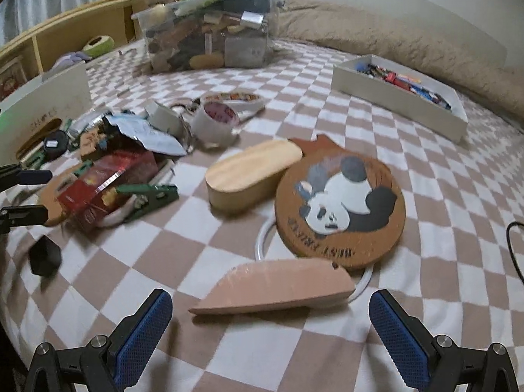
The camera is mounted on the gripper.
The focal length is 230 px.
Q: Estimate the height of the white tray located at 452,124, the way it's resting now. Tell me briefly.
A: It stands 4.8cm high.
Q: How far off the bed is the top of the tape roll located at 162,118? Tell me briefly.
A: It reaches 4.3cm.
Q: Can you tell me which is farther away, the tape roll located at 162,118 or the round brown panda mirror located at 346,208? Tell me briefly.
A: Farther: the tape roll
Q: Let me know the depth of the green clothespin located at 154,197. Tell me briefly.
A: Estimated at 16.8cm.
